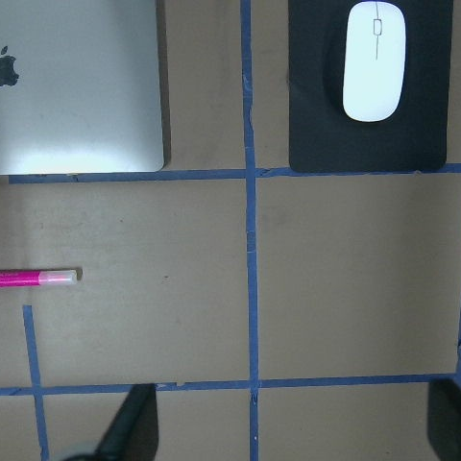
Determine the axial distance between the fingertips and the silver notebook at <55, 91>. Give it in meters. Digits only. 0.296
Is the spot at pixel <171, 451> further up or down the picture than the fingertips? down
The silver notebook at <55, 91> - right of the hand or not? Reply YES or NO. NO
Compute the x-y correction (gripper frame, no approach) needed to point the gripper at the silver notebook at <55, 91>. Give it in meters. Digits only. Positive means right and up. (-0.212, 0.169)
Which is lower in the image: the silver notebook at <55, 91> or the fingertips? the fingertips
